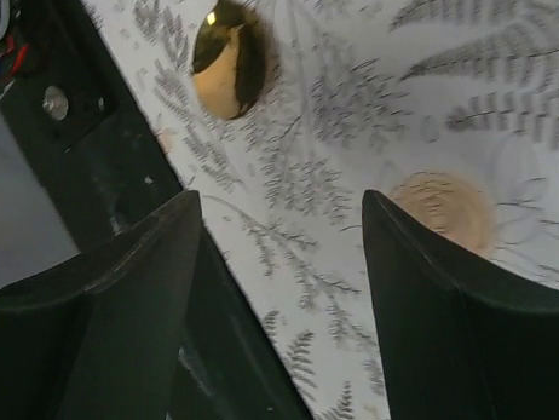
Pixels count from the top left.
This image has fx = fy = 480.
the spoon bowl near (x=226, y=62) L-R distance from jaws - Left 22 millimetres.
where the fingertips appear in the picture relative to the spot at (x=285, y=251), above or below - Above.
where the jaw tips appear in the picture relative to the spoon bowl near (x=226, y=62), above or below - Below.
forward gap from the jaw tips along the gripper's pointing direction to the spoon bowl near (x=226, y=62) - 63 millimetres.
